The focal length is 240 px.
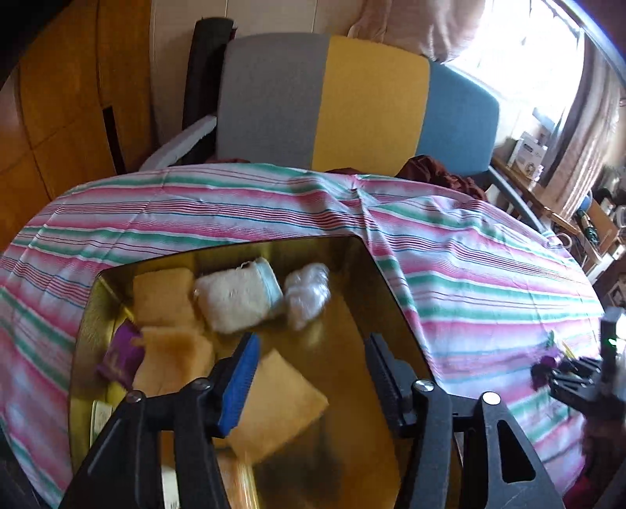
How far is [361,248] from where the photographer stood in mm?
226

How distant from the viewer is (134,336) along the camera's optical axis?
0.527ft

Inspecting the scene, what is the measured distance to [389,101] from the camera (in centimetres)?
64.9

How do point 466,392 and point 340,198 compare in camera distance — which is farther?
point 340,198

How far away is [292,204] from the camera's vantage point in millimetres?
341

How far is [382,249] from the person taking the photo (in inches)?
10.97

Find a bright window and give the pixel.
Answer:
(527, 51)

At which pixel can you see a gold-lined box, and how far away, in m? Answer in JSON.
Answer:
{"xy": [376, 269], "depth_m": 0.207}

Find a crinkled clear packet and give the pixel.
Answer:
(307, 293)

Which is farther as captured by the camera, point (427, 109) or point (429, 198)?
point (427, 109)

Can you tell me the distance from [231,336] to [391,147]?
845 millimetres

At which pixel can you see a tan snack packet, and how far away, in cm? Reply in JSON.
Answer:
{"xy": [282, 407], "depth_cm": 14.2}

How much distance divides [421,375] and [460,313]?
0.459 feet

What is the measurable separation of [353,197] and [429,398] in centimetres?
32.9

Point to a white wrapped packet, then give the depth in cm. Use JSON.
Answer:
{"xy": [238, 298], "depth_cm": 18.7}

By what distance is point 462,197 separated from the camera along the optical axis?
0.418 m

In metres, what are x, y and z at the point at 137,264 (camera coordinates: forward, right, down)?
(0.189, -0.167, -0.009)

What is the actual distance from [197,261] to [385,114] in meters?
0.816

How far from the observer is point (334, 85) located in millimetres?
632

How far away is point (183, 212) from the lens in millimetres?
312

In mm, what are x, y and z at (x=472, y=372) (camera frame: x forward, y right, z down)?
(199, 173, 105)
